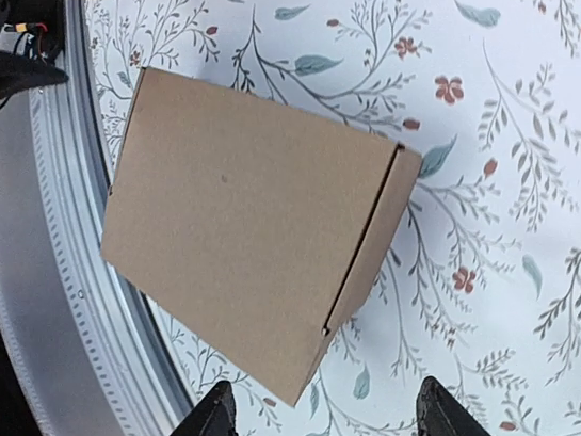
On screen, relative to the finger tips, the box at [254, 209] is higher.
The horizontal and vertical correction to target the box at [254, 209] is 3.3 cm left and 1.4 cm up.
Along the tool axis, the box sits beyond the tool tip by 9.7 cm.
